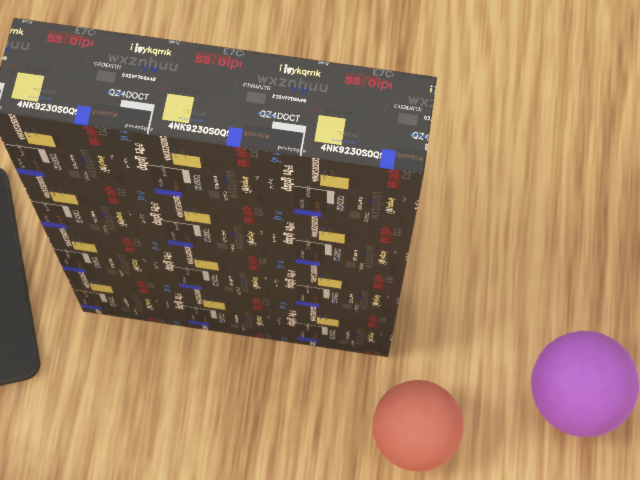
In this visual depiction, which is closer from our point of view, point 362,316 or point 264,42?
point 362,316

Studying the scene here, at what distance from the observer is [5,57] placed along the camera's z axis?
25.65 inches

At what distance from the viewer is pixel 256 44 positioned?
992 millimetres

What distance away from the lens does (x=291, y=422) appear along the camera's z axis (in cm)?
89.1

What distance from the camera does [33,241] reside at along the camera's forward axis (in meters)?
0.935

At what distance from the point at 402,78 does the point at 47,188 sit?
201 millimetres

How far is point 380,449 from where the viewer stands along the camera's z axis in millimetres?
855

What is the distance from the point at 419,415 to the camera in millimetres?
835

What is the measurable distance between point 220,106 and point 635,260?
397mm

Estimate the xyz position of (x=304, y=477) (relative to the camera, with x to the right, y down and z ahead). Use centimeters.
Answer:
(-1.0, 15.1, 87.8)

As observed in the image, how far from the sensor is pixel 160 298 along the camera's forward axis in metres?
0.864

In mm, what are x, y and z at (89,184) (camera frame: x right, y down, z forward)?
(-118, -28, 707)

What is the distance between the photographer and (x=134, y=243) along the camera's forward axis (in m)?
0.778

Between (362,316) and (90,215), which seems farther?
(362,316)

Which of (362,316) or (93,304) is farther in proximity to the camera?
(93,304)

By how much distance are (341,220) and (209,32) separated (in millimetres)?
339

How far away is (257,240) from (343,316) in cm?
11.8

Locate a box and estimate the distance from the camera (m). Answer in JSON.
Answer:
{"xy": [219, 181], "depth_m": 0.677}
